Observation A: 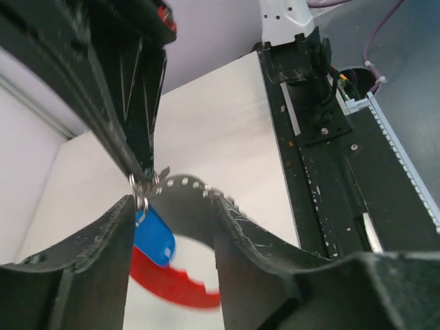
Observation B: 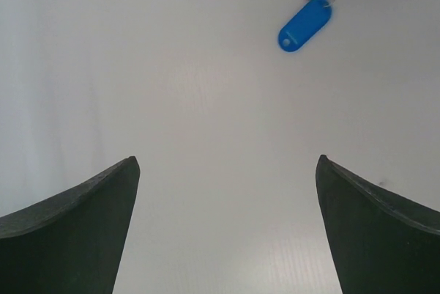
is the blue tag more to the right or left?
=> Right
